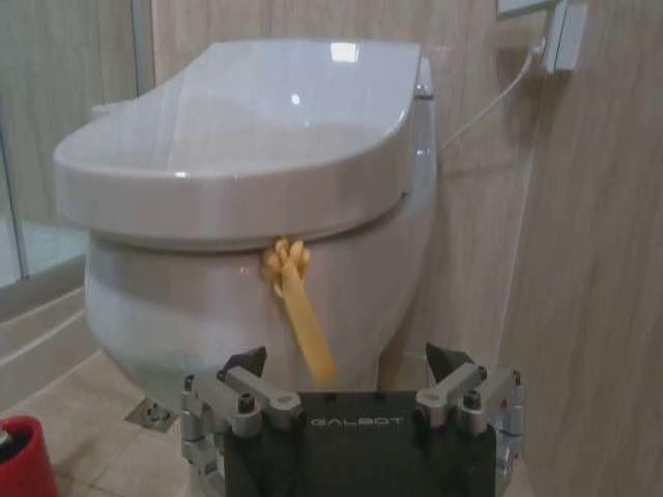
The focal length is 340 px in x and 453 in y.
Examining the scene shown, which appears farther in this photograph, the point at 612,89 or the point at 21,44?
the point at 21,44

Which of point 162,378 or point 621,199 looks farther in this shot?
point 621,199

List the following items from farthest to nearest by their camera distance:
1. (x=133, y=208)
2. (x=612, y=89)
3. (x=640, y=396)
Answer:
(x=612, y=89) > (x=640, y=396) > (x=133, y=208)

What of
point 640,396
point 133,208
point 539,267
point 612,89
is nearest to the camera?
point 133,208

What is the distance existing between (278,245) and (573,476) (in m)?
0.540

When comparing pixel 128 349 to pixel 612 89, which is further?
pixel 612 89

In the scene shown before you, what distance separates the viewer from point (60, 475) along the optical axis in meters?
0.587

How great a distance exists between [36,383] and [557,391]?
3.482 feet

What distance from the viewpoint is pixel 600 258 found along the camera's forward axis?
0.484 metres

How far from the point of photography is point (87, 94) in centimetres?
86.3

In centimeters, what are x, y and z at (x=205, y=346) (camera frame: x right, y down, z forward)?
(-10.6, 5.5, 27.4)

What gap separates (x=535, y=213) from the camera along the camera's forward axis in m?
0.727

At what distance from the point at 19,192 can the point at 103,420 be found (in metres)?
0.414

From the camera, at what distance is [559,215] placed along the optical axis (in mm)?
614

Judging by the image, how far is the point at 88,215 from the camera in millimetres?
264

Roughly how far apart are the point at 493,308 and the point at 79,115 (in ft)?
3.741

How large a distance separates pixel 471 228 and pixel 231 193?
75.2 centimetres

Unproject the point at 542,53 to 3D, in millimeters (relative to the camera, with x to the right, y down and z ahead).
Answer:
(417, -307, 664)

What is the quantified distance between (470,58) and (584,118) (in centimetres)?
32.0

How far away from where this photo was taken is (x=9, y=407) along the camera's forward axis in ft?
2.267

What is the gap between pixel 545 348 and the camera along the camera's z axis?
2.056ft

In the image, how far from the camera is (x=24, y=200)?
2.392ft

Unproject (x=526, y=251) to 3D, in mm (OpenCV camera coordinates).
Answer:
(435, -10, 753)
